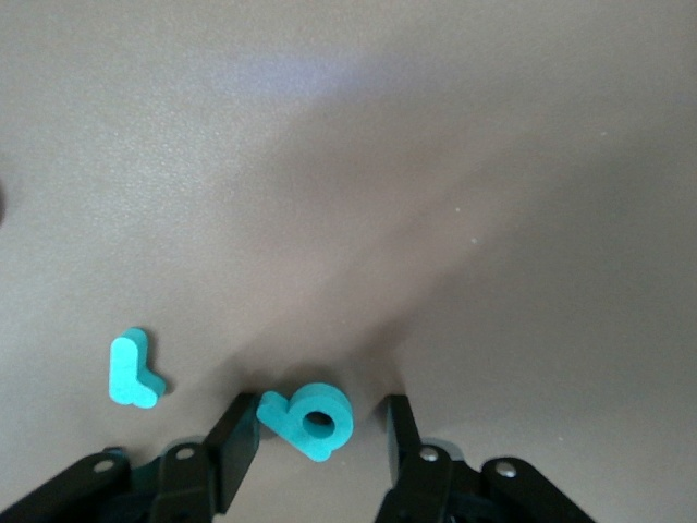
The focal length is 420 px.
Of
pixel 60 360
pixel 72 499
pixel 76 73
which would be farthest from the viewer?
pixel 60 360

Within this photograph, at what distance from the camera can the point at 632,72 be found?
126mm

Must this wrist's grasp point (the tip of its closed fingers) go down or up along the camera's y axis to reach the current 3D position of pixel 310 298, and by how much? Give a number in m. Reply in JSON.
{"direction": "up", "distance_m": 0.048}

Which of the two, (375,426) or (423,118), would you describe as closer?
(423,118)

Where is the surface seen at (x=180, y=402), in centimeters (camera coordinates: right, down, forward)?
(-6.3, 5.2, 15.5)

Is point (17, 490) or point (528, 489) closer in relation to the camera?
point (528, 489)

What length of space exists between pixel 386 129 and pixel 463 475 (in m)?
0.102

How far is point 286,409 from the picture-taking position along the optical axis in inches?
5.87

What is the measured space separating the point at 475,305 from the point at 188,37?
124 millimetres

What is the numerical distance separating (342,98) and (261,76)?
2.5 centimetres

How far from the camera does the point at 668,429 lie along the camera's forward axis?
159 mm

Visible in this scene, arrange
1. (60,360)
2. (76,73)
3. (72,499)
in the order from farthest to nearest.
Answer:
(60,360) → (76,73) → (72,499)

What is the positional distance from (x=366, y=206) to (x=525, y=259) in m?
0.056

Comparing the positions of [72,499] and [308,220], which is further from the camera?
[308,220]

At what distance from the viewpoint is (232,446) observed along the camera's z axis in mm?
129

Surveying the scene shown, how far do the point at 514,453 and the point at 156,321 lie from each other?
142 mm

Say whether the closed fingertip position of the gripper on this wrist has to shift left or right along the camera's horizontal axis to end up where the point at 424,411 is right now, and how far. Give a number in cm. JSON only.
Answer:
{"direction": "right", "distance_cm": 3.8}

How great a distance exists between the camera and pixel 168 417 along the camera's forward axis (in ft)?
0.514

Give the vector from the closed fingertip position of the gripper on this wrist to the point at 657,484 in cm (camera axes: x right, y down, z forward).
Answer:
(13.2, 2.8, 0.2)

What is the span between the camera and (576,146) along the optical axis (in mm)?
131

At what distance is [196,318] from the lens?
14.6cm

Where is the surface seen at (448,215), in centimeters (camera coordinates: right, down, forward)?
(3.2, -1.6, 13.7)

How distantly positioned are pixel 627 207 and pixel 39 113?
0.619 ft

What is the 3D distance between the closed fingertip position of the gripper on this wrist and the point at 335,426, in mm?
17

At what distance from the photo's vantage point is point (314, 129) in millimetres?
130

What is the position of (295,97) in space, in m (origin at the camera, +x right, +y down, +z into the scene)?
(-0.017, -0.050, 0.128)

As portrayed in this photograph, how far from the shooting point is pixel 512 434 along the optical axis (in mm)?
159
